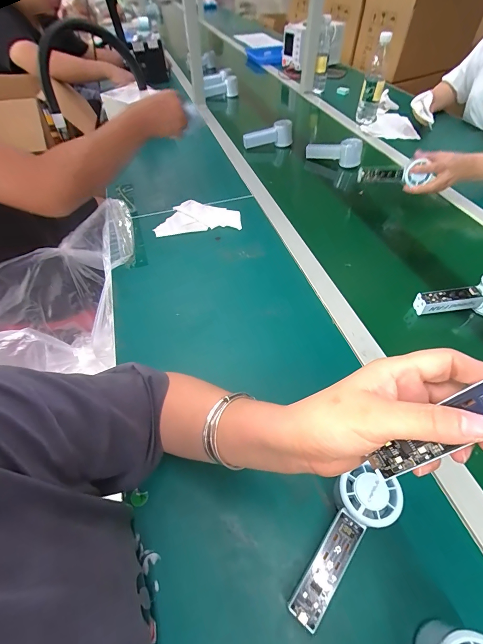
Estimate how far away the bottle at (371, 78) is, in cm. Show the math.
Opposite edges: (386, 30), (364, 124)
Actual span ~ 31.3 cm
Apparent span = sqrt((386 - 364)**2 + (124 - 30)**2) = 97 px
Focal length ~ 310 px
Distance from the camera = focal length * actual span / apparent span = 310 * 31.3 / 97 = 100.0 cm
